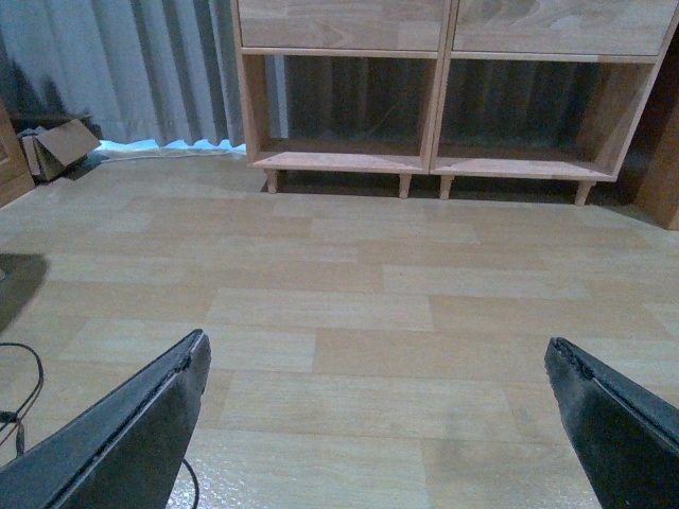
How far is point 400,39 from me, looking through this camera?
About 1.182 m
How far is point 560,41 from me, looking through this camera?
About 1.167 m
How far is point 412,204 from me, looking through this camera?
About 1.416 m
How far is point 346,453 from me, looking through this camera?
About 0.647 m
